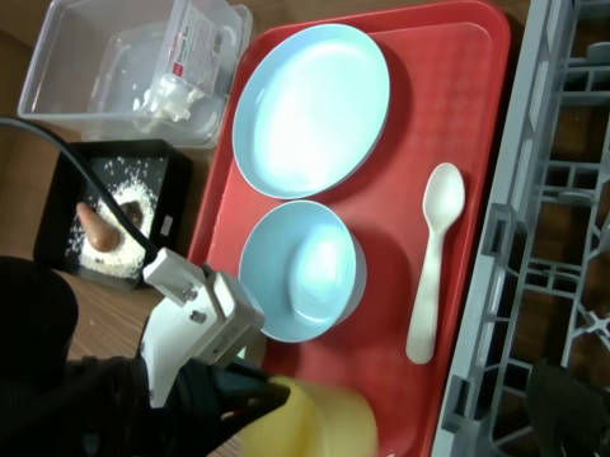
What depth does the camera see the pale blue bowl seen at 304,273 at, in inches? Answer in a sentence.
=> In this image, the depth of the pale blue bowl seen at 304,273 is roughly 15.4 in.
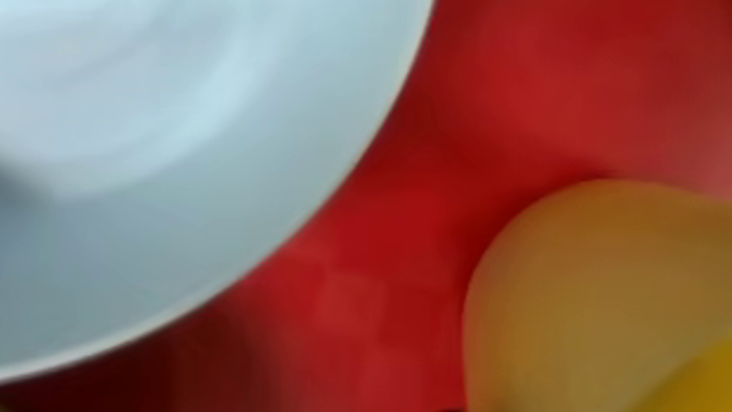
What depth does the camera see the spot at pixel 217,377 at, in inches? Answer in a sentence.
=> In this image, the depth of the spot at pixel 217,377 is roughly 5.9 in.
